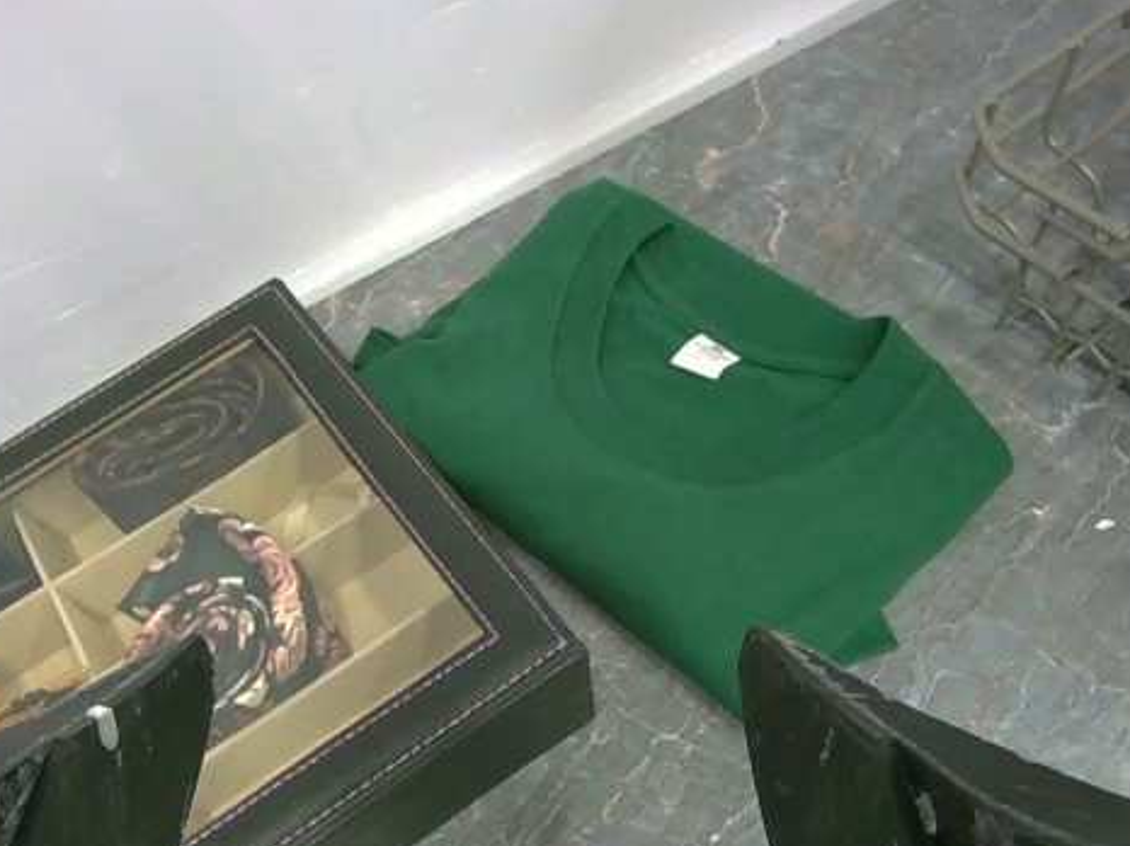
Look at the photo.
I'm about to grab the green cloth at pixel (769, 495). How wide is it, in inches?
10.4

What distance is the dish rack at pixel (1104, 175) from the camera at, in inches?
20.5

